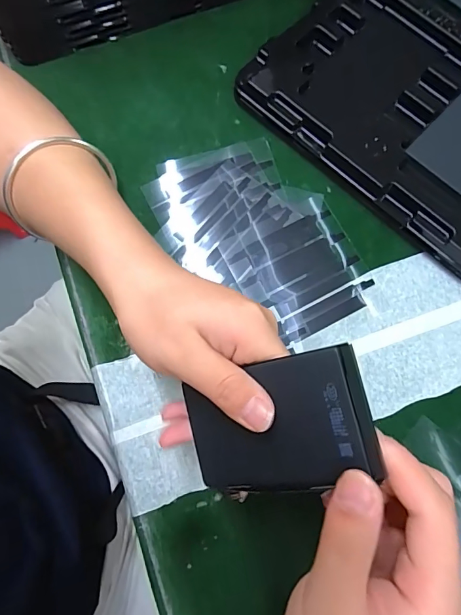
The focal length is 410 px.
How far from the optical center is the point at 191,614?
231 millimetres

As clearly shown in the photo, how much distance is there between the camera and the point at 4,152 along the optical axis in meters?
0.237

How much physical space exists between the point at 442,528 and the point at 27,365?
0.440 meters

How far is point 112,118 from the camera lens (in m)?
0.305

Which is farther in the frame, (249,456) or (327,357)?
(249,456)

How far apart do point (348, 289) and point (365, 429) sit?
0.130m

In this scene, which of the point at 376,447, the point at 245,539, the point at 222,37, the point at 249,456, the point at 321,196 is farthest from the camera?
the point at 222,37

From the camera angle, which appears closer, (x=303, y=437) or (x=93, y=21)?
(x=303, y=437)

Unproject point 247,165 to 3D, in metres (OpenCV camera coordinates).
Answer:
(0.013, -0.102, 0.298)

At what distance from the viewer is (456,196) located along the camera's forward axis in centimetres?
26.3

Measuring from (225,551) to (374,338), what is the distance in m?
0.157

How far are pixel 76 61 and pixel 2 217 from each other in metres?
0.807

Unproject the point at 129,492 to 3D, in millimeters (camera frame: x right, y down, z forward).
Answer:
(-60, 110, 249)

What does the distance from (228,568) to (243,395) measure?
12.6cm

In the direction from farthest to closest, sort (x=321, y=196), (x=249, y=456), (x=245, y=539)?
(x=321, y=196) → (x=245, y=539) → (x=249, y=456)

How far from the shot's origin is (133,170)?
0.295 m

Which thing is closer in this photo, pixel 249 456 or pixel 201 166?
pixel 249 456

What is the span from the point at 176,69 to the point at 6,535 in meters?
0.341

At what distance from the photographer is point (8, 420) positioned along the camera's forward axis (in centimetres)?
30.3

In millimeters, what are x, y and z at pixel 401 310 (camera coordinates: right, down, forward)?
(113, 2, 268)

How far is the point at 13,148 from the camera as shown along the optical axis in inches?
9.32

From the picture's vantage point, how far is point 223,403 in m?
0.179

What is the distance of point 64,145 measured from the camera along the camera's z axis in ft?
0.792
